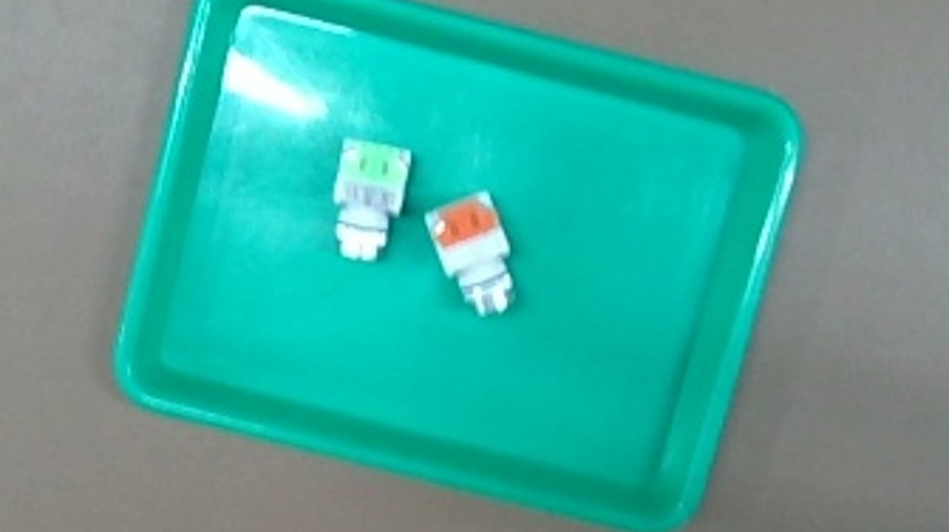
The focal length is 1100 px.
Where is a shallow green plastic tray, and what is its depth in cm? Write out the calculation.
Position in the image: (638, 179)
Endpoints: (157, 174), (748, 324)
Size in pixels = √((748 − 157)² + (324 − 174)²) = 610 px
Real size ≈ 33.5 cm
Depth = focal length × real size / size in pixels = 1100 × 33.5 / 610 = 60.4 cm
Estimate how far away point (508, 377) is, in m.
0.63
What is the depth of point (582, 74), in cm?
60.1
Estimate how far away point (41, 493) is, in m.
0.65
